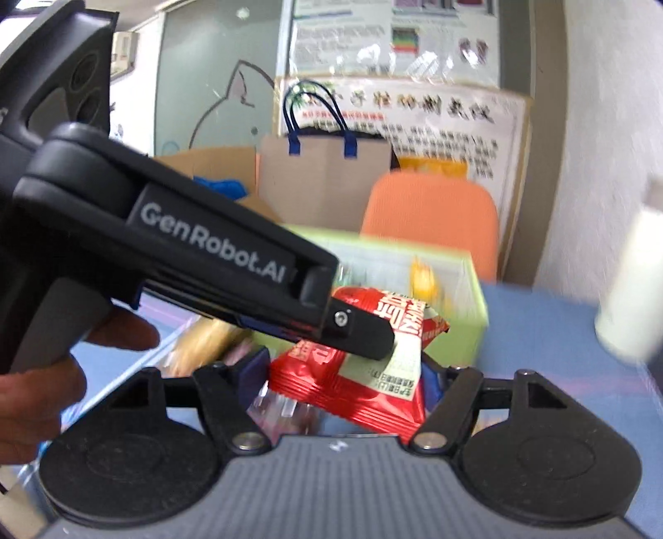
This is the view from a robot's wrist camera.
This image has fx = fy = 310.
larger camera distance the point at 300,74 or the point at 398,215 = point at 300,74
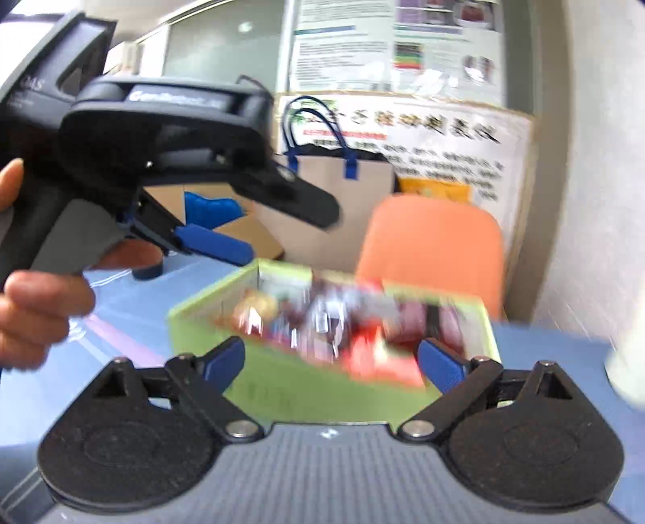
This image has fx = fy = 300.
larger camera distance the point at 379,61 or the point at 495,380 = point at 379,61
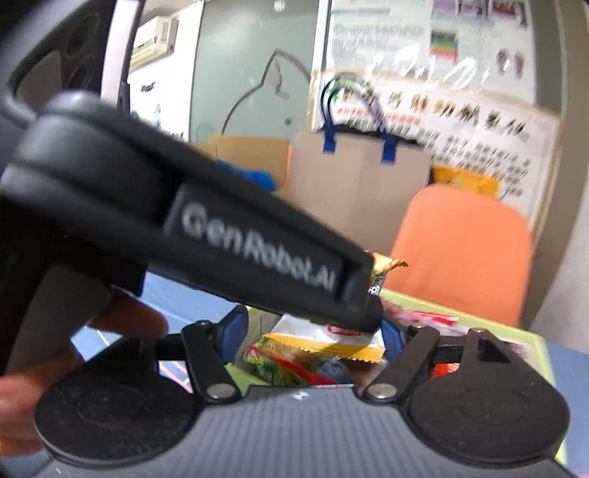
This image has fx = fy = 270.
larger camera distance the point at 226,444 or the point at 332,204 = point at 332,204
